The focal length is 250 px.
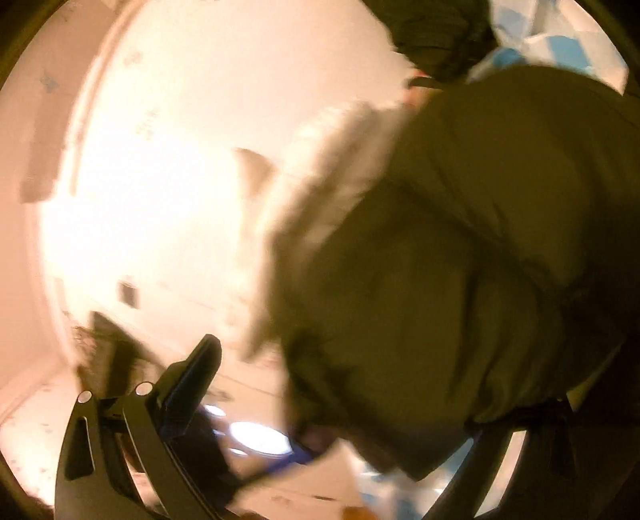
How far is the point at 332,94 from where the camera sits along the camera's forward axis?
45.1 centimetres

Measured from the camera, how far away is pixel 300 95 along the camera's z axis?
1.508ft

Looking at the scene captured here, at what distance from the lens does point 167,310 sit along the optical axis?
64.0 centimetres

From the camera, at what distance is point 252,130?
49.3 cm

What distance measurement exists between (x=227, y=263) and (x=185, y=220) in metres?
0.168

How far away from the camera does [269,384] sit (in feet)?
2.270

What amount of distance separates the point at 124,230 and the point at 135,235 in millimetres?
63

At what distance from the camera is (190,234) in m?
0.572

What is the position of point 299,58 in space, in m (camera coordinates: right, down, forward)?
(-0.053, -0.493, 0.430)

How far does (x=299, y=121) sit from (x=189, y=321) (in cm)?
62.0

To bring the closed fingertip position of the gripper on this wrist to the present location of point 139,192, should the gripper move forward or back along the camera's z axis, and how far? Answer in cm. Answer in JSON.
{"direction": "forward", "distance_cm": 42.7}

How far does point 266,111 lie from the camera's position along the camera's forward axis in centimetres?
47.8

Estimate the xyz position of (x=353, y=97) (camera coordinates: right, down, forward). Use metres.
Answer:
(0.068, -0.368, 0.445)

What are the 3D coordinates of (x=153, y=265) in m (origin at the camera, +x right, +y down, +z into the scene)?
(-0.503, 0.002, 0.608)

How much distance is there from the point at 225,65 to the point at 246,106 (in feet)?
0.544

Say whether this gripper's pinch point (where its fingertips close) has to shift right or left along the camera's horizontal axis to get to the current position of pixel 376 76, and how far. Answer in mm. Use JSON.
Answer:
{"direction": "right", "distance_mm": 122}

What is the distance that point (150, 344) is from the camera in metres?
0.690

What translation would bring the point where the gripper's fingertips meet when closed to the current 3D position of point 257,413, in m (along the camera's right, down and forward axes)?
(-0.225, 0.475, 0.581)

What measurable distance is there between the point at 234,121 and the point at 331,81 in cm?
24.8

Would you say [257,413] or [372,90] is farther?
[257,413]

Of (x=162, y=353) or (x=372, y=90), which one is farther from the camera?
(x=162, y=353)

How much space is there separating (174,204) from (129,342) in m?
0.594

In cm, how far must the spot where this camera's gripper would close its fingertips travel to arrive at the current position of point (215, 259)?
53.0

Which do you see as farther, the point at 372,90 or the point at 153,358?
the point at 153,358

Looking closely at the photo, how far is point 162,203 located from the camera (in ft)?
1.830
